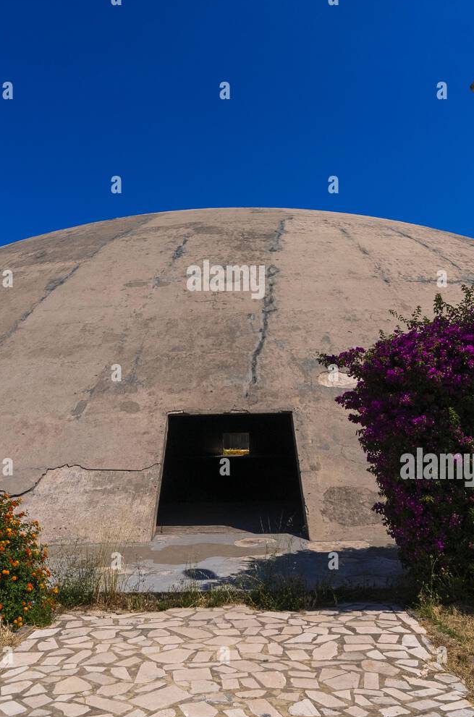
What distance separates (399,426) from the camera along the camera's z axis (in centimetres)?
739

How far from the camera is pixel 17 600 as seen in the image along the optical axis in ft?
21.9

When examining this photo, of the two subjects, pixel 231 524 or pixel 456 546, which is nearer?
pixel 456 546

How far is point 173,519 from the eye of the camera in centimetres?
1348

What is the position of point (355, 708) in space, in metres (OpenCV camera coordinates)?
(0.84, 2.48, 4.64)

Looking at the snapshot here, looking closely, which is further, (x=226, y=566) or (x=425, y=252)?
(x=425, y=252)

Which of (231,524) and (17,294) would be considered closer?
(231,524)

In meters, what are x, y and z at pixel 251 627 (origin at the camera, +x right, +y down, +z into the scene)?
(0.14, 2.70, 6.50)

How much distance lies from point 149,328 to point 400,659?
8563 mm

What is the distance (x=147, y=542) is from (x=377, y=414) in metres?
4.19

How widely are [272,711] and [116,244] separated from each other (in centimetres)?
1360

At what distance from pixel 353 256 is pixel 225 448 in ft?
48.3

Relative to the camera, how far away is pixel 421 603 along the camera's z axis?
22.9 ft

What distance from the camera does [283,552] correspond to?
927cm

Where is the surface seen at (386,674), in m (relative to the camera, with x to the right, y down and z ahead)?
(1.21, 2.55, 5.28)

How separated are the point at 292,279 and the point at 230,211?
5656 mm

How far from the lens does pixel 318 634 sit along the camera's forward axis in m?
6.27

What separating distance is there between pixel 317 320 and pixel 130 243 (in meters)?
6.19

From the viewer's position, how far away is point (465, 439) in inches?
279

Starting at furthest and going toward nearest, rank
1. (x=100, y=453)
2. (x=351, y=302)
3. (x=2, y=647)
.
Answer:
(x=351, y=302), (x=100, y=453), (x=2, y=647)

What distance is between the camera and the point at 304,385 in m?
11.7

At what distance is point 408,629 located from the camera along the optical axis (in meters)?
6.38

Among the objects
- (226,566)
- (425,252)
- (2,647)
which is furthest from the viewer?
(425,252)
